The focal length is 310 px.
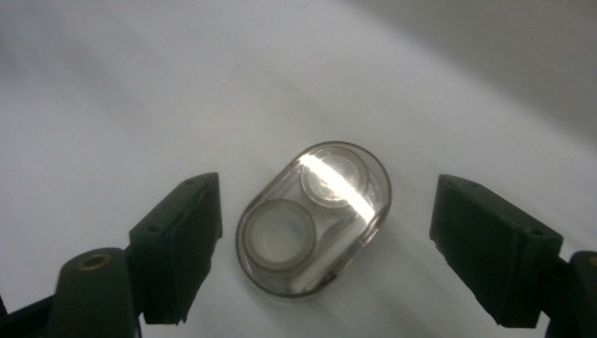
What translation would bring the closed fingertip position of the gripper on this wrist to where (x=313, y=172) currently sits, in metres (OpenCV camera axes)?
(-0.003, -0.005, 0.007)

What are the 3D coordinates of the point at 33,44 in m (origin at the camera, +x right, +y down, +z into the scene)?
(-0.159, -0.075, 0.183)

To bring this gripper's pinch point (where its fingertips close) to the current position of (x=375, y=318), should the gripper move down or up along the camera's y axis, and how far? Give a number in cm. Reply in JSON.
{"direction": "down", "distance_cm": 4.8}

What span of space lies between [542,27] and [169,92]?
0.652 feet

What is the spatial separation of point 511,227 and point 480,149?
80 millimetres

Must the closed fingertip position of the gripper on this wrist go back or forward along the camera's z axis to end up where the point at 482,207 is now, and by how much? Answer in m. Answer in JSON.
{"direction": "back", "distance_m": 0.038}

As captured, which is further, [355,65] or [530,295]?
[355,65]

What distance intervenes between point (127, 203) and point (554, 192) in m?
0.181

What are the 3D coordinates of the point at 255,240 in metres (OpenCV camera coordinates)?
(-0.015, 0.026, 0.110)

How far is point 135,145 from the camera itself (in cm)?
14.8

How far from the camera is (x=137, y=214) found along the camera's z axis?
13.3 cm

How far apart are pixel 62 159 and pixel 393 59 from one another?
172mm

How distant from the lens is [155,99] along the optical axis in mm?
159

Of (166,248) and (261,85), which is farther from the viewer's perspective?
(261,85)

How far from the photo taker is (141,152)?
0.146 metres

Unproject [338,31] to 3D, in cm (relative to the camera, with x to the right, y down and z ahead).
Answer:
(2.3, -7.6, 16.9)

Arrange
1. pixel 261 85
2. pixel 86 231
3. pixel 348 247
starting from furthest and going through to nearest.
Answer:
pixel 261 85, pixel 86 231, pixel 348 247

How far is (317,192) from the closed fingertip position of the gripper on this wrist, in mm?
4

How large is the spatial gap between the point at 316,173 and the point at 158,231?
0.068 m

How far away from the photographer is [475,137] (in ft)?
0.449

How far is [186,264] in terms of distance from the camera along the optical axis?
7.0 centimetres

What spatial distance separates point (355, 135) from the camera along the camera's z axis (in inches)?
5.57

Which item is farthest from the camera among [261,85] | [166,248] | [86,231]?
[261,85]

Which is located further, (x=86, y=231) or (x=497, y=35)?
(x=497, y=35)

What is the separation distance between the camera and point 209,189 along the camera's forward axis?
0.281ft

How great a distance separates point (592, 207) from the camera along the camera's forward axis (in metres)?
0.120

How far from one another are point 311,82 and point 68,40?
0.151 meters
